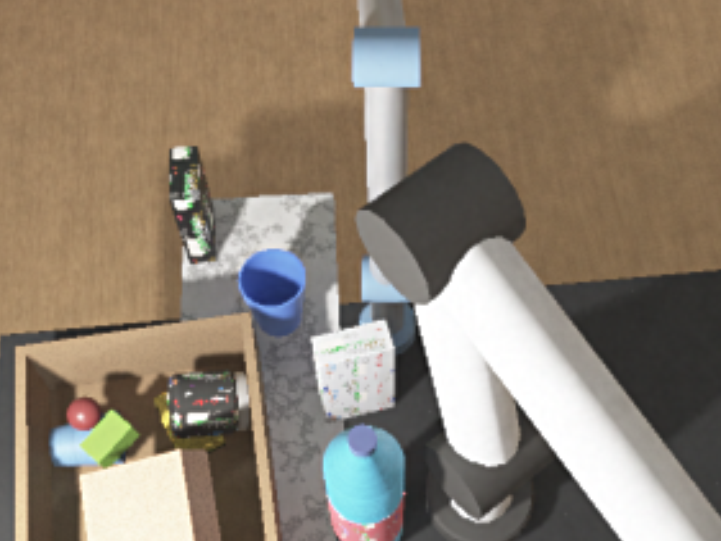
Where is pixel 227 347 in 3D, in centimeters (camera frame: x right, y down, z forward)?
(-17.7, 10.2, 148.5)

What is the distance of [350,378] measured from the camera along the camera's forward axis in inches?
54.24

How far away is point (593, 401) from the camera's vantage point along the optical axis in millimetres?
956

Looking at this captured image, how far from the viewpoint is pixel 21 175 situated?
9.065 feet

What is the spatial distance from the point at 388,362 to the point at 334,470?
8.21 inches

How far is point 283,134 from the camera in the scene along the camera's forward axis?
2.803 metres

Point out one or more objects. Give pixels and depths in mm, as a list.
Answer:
- jar [209, 403]: 1402 mm
- box [355, 370]: 1362 mm

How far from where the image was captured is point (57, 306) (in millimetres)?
2586

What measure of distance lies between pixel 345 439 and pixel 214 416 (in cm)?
27.1

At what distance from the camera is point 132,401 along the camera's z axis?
1507mm

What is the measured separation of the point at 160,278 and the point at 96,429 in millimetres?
1255

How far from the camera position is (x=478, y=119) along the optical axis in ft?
9.221

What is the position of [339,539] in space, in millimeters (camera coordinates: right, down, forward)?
(-25, 329, 1380)

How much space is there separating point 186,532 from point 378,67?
1.825 ft

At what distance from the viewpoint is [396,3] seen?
1.113 metres
